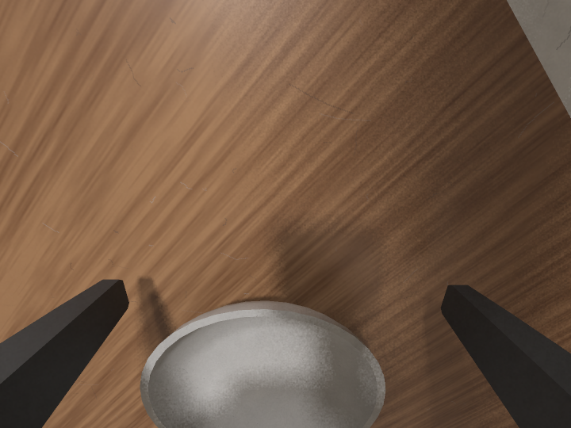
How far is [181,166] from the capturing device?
0.084 m

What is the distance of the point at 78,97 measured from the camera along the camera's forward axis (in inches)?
2.96

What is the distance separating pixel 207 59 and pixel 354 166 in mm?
55

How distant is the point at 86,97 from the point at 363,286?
4.56 inches

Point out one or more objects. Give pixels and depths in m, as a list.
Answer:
- bowl (262, 372): 0.117 m

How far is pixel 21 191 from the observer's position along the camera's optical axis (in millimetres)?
86

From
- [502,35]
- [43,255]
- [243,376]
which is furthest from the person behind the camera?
[243,376]

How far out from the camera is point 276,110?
0.077 m

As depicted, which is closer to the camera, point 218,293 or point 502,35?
point 502,35

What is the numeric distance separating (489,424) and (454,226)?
5.31 inches

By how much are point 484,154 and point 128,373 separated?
177 mm

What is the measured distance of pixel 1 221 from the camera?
0.091 m

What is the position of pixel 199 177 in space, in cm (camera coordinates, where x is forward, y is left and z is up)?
(8.5, 2.9, 1.2)

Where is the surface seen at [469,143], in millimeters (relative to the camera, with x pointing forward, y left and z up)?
(82, -60, 23)

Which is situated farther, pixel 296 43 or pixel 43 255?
pixel 43 255

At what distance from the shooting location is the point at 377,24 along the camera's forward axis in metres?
0.069

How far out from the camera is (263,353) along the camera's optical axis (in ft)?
0.369

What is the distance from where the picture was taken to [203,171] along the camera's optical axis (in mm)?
84
